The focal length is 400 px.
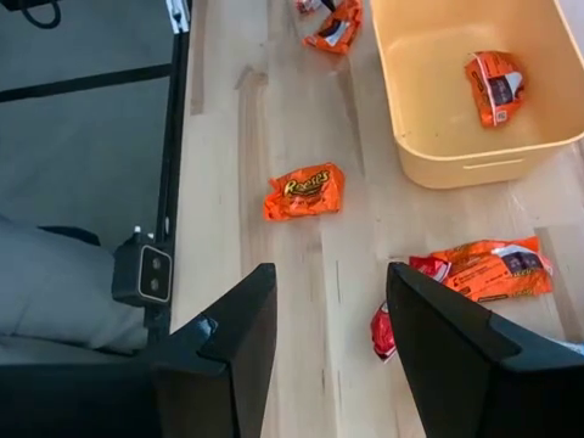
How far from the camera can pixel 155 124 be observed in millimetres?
1540

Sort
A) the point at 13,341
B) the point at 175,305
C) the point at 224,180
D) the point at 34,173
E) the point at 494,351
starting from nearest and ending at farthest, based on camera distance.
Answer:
the point at 494,351 → the point at 175,305 → the point at 224,180 → the point at 13,341 → the point at 34,173

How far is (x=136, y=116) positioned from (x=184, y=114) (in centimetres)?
127.6

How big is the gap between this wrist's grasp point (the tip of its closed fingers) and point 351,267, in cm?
23.4

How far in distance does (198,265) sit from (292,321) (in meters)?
0.10

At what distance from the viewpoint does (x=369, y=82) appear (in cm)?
40.4

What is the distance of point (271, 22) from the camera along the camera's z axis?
0.46 metres

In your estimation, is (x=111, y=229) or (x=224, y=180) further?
(x=111, y=229)

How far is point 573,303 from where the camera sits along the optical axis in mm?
292

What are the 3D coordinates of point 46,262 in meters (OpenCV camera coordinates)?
(-0.402, 0.071, 0.657)

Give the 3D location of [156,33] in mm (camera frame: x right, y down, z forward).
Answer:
(-598, -819, 1746)

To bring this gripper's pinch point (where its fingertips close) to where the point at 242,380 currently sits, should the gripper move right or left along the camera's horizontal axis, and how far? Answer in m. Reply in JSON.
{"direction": "left", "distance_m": 0.022}

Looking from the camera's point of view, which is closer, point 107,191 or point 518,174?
point 518,174

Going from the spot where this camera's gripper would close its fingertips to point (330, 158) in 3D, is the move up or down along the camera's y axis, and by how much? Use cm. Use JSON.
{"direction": "up", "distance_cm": 7.6}

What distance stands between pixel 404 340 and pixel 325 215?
0.887 feet

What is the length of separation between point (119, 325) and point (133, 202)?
2.669 ft

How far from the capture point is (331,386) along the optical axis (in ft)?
1.01

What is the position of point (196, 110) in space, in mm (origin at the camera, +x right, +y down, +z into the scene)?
(-105, -120, 438)

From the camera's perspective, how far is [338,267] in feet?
1.12

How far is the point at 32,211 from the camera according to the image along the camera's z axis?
150.7 cm

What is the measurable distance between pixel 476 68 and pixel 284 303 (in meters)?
0.28

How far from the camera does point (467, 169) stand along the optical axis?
11.65 inches

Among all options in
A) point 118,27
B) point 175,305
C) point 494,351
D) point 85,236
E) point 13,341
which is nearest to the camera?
point 494,351

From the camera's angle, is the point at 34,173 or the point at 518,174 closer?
the point at 518,174

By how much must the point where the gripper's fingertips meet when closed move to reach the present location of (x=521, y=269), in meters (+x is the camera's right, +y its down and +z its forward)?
(0.158, 0.020, 0.181)

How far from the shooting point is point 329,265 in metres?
0.34

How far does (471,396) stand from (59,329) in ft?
2.43
